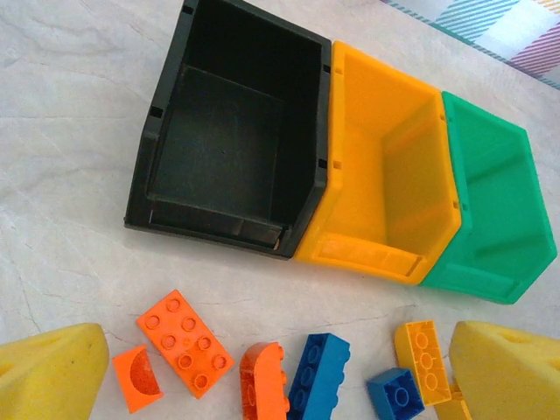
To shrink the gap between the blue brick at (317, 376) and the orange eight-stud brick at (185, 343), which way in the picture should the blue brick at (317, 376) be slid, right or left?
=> left
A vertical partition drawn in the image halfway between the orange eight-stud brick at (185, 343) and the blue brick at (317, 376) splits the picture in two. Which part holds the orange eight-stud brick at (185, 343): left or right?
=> left
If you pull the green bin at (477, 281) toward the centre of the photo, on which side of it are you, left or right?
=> left
